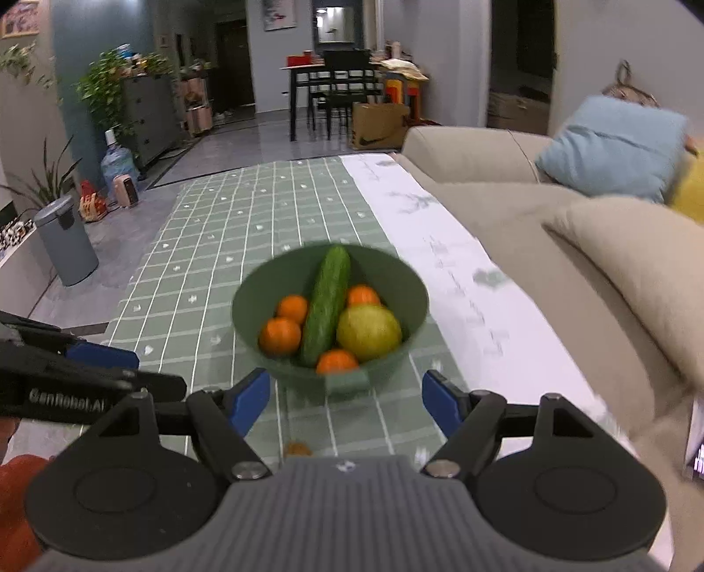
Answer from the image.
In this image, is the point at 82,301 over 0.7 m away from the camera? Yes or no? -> yes
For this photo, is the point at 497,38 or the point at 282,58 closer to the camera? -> The point at 497,38 is closer.
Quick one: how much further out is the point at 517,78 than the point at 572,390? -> Close to 2.92 m.
